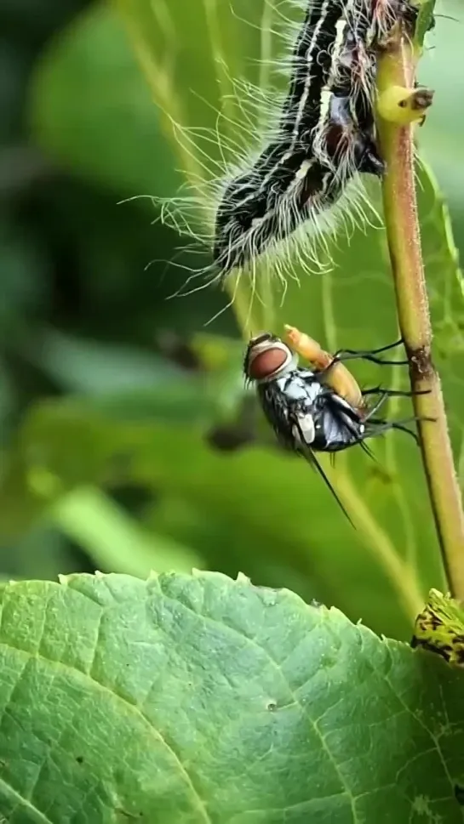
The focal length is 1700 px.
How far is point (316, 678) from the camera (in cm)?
7.8
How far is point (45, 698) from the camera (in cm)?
7.6
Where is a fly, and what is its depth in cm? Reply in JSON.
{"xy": [318, 396], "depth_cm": 9.6}
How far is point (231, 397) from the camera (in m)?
0.137
